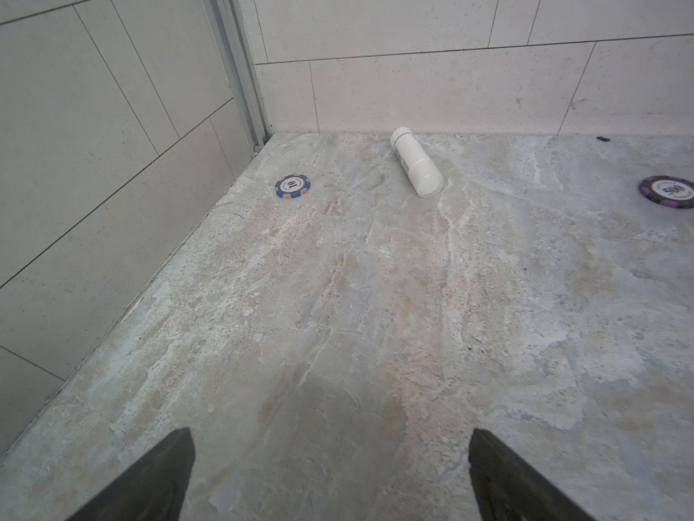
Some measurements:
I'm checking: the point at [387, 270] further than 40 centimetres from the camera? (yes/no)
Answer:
no
